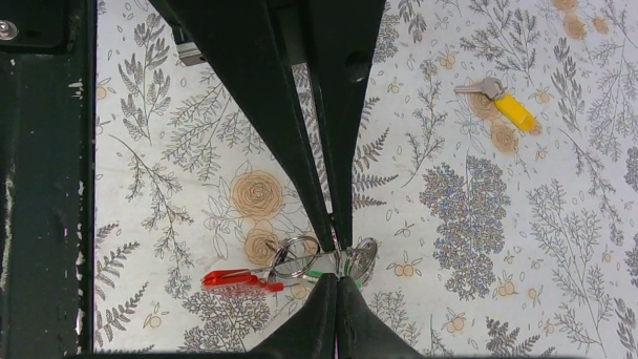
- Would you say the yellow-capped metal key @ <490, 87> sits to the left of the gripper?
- No
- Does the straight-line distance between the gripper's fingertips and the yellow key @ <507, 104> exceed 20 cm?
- Yes
